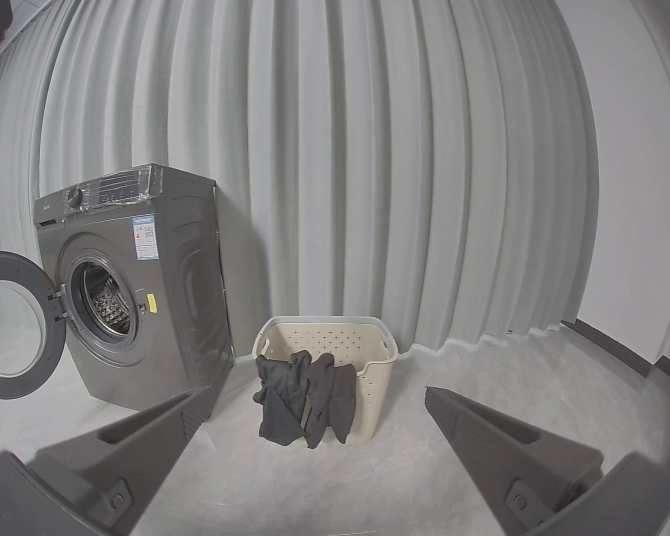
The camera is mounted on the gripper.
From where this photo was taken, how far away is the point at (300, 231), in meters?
0.974 meters
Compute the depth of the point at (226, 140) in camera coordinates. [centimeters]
78.5 centimeters
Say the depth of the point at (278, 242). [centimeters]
91.6 centimeters
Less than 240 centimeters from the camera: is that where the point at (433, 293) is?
yes
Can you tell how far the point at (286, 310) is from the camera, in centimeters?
101.3 centimeters
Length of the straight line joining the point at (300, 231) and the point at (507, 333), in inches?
53.5 inches
